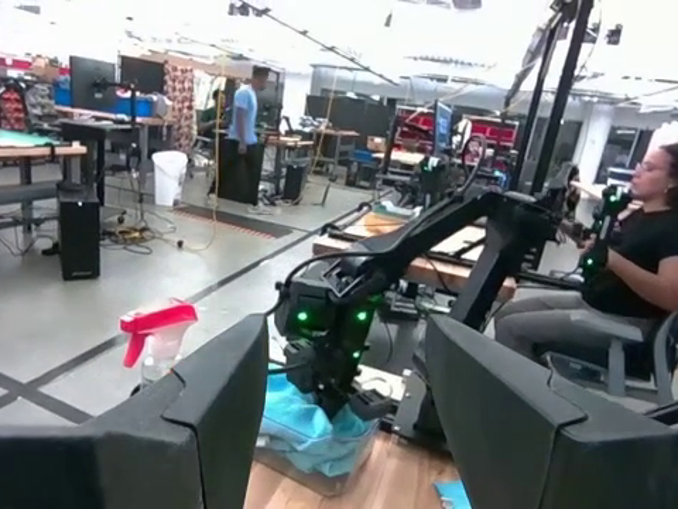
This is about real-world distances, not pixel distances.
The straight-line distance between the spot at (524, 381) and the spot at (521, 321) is 2.0 m.
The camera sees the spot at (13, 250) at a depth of 3.6 m.
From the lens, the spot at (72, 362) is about 2.3 m away.
